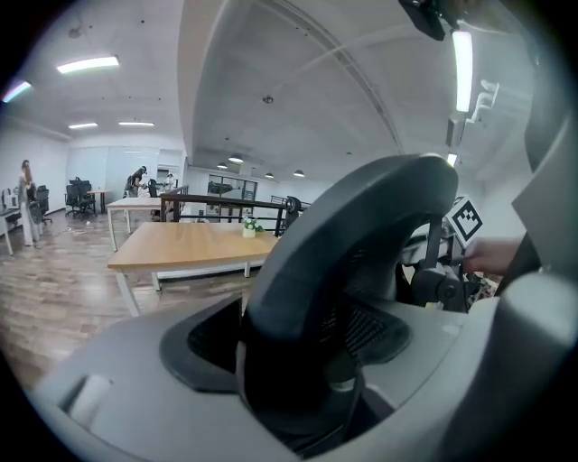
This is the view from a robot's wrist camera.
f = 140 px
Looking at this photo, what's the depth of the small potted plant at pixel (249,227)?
1.11 m.
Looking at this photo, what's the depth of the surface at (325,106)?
2.62 m.
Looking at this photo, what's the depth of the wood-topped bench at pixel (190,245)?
0.80 m.
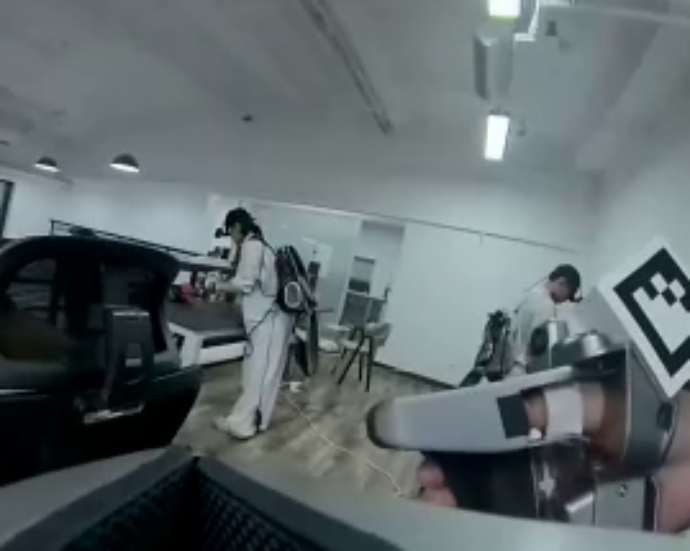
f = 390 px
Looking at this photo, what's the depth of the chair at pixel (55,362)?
0.35 m.
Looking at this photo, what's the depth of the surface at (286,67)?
4.39 m.
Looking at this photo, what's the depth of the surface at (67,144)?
5.13 m.
